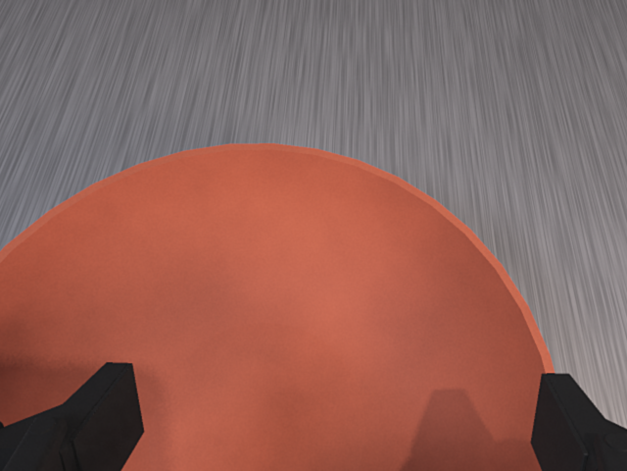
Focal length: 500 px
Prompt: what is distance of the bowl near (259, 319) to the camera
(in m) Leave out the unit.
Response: 0.200

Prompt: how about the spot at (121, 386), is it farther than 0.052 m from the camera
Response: yes

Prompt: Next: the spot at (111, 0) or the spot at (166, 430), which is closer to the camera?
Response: spot at (166, 430)

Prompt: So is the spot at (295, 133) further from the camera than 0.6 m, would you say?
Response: no

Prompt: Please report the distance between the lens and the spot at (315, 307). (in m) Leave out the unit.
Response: 0.202

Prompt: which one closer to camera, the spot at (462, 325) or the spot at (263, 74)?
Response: spot at (462, 325)

